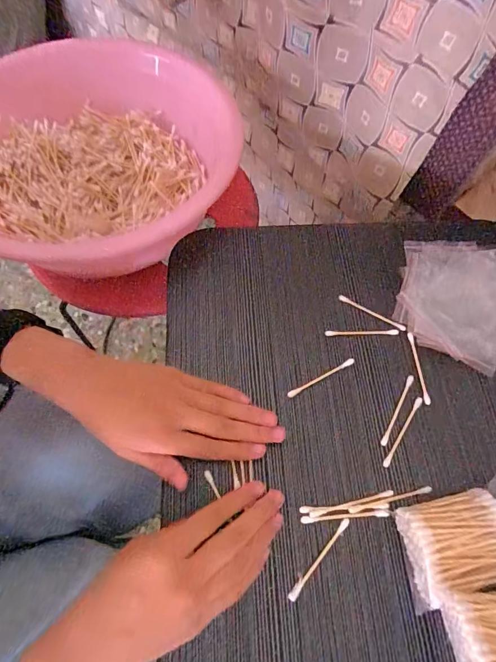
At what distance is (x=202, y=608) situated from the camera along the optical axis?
0.256 m

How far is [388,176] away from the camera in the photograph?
543 mm

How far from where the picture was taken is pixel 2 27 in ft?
2.545

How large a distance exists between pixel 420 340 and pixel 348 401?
0.092 m

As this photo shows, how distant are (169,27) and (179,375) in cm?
68.0

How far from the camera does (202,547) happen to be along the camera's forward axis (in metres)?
0.263

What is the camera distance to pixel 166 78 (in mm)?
501

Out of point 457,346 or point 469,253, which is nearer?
point 457,346

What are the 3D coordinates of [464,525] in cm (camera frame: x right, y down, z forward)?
(15.4, 13.9, 28.1)

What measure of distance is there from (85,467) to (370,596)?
0.273 meters

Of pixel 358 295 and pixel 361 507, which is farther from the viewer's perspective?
pixel 358 295

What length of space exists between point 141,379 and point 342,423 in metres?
0.178

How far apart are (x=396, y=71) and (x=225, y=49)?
0.306 metres

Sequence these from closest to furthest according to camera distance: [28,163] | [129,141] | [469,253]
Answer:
[469,253], [28,163], [129,141]

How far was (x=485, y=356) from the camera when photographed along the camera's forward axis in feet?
1.209

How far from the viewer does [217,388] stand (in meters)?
0.338

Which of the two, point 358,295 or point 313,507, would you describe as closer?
point 313,507

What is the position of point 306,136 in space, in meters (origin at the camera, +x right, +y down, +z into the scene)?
(0.092, -0.303, 0.613)

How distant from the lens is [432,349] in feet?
1.212

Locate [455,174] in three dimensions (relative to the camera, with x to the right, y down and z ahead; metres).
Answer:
(0.260, -0.196, 0.493)

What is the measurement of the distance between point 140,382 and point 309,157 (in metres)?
0.500

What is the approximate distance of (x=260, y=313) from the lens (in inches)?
15.28

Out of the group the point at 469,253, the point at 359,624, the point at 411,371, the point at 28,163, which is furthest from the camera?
the point at 28,163
